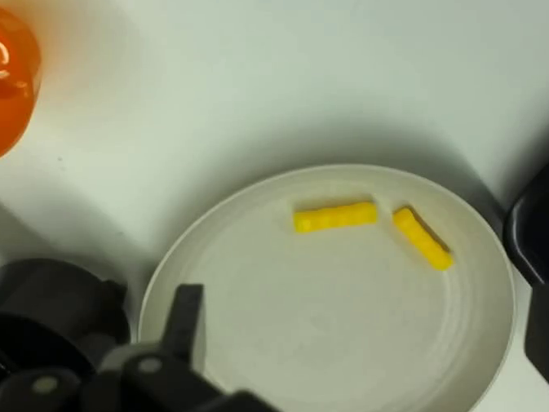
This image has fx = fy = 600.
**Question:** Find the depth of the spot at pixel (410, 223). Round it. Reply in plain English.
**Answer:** The image puts the spot at pixel (410, 223) at a depth of 39 cm.

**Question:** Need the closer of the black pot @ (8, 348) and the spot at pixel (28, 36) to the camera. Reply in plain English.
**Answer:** Weighing the black pot @ (8, 348) against the spot at pixel (28, 36) for camera distance, the nearer is the spot at pixel (28, 36).

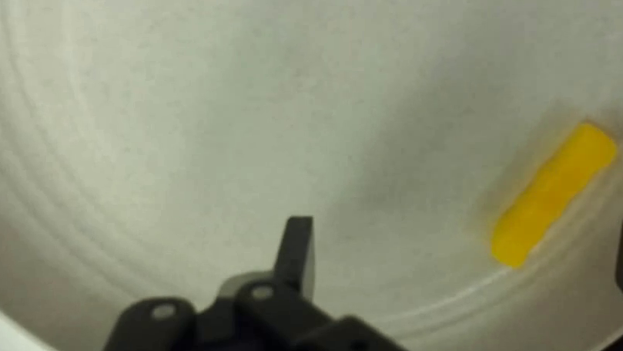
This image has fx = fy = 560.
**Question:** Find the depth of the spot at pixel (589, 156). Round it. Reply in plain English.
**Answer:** The image puts the spot at pixel (589, 156) at a depth of 17 cm.

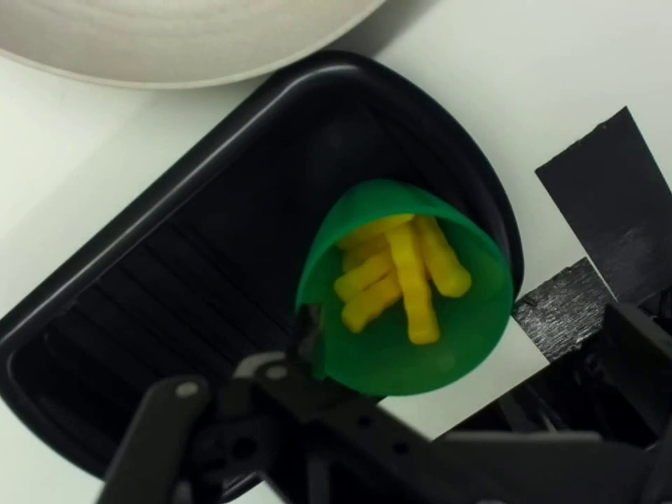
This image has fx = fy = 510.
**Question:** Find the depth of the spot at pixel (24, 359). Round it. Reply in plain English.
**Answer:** The image puts the spot at pixel (24, 359) at a depth of 25 cm.

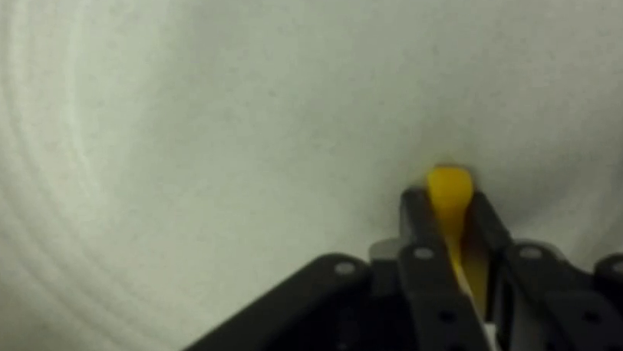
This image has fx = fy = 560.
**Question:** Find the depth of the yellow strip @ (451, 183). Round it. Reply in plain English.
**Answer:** The image puts the yellow strip @ (451, 183) at a depth of 16 cm.

